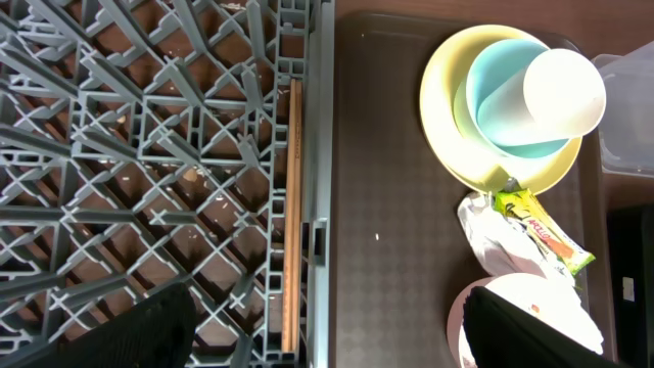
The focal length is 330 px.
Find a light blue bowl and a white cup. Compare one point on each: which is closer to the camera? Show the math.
Light blue bowl: pixel (507, 56), depth ≈ 31.8 cm
White cup: pixel (546, 106), depth ≈ 26.6 cm
Comparison: 26.6 < 31.8
Closer: white cup
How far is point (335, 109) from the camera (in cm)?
33.3
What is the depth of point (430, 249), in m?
0.331
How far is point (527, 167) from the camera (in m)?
0.349
